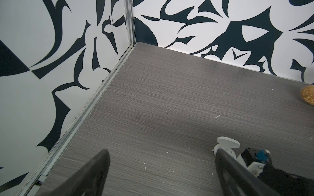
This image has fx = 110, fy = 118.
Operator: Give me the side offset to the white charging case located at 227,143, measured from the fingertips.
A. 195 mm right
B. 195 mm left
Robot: A.
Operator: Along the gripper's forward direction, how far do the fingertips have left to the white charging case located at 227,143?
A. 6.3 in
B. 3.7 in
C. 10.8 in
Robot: A.
